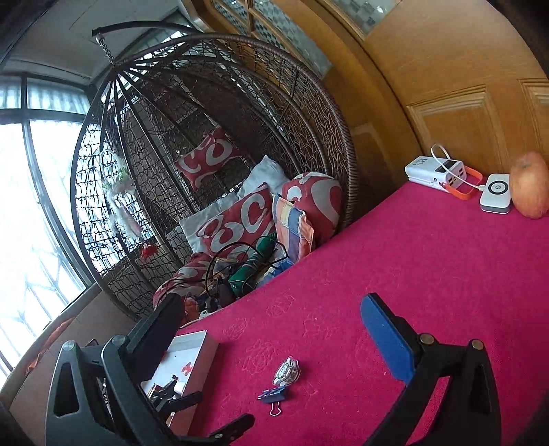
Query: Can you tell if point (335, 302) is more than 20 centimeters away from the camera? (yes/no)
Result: Yes.
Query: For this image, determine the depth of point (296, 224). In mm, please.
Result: 482
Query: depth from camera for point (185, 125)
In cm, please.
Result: 89.4
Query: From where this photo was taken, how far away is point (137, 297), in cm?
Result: 65.1
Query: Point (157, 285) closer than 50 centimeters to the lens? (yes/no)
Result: No.
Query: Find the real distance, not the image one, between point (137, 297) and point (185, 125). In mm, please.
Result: 813
